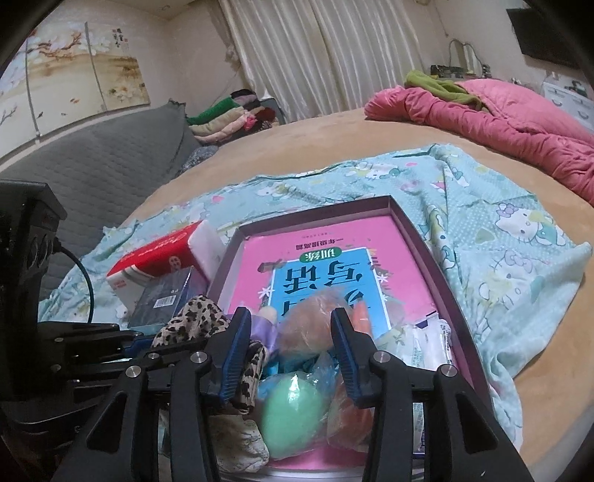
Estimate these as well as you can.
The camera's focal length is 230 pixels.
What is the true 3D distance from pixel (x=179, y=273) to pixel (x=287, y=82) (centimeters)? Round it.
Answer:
276 centimeters.
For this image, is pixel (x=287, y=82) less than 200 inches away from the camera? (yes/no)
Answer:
Yes.
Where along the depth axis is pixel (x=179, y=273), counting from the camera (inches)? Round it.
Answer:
9 inches.
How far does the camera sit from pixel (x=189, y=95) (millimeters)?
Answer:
2064 millimeters.
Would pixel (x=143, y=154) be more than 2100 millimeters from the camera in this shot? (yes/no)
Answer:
No.
